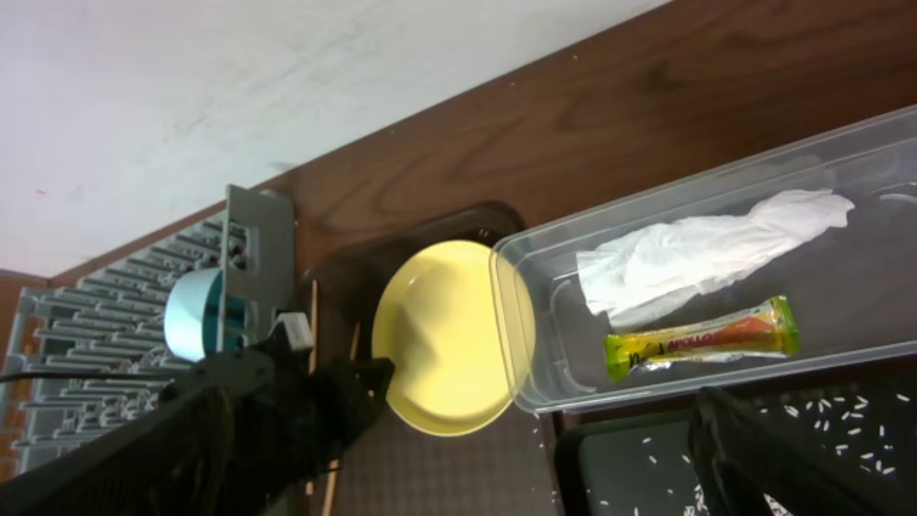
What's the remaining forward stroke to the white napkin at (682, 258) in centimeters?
25.9 centimetres
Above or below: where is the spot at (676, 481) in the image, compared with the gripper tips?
below
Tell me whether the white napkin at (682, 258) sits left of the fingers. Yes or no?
no
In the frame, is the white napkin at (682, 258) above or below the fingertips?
above
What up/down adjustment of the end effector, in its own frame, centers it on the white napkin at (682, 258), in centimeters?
8.1 centimetres down
